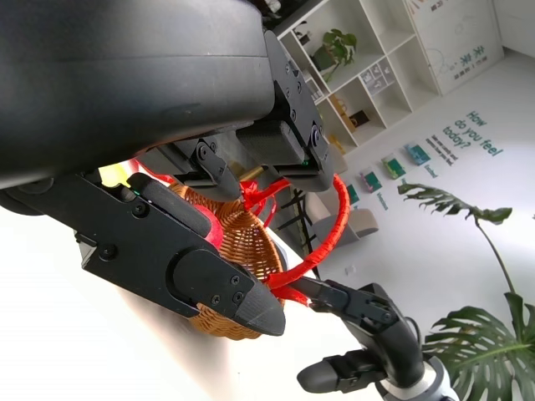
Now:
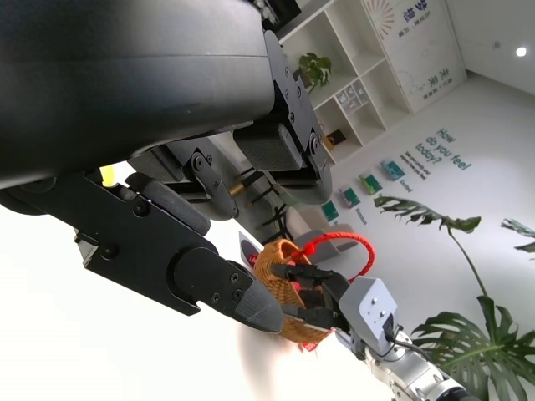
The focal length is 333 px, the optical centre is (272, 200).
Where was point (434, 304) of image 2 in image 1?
[456, 298]
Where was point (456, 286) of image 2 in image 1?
[479, 277]
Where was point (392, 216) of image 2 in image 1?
[416, 205]
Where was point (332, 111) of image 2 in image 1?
[355, 91]
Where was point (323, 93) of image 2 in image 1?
[346, 73]
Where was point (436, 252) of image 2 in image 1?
[460, 241]
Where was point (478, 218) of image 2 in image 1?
[509, 209]
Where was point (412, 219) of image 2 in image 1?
[438, 208]
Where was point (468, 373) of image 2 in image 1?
[491, 371]
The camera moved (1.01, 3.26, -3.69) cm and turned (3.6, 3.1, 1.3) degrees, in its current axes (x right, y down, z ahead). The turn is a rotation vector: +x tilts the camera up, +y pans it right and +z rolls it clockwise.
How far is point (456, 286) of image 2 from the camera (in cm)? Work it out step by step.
Same point in image 1: (479, 277)
Lens distortion: small
With the camera's turn undone = (479, 277) rotated by (-3.6, -3.1, -1.3) degrees = (460, 292)
Disparity in y = 292 - 286 = 6 px, too small to triangulate
Estimated depth ≈ 255.8 cm
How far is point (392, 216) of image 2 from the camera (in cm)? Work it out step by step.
Same point in image 1: (416, 205)
Lens distortion: small
With the camera's turn undone = (416, 205) rotated by (-3.6, -3.1, -1.3) degrees = (396, 223)
Disparity in y = 223 - 216 = 7 px, too small to triangulate
Estimated depth ≈ 326.6 cm
